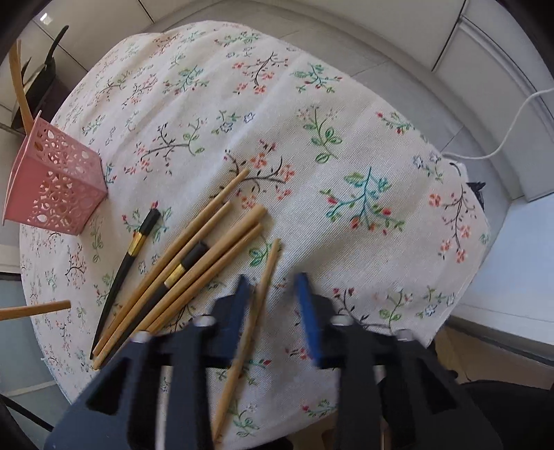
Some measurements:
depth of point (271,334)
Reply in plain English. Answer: Somewhere near 11.9 centimeters.
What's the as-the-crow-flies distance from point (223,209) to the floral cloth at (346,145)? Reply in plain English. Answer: approx 9.2 centimeters
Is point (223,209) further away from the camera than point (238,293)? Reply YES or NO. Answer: YES.
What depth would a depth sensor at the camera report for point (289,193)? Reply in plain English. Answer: Around 13.2 centimeters.
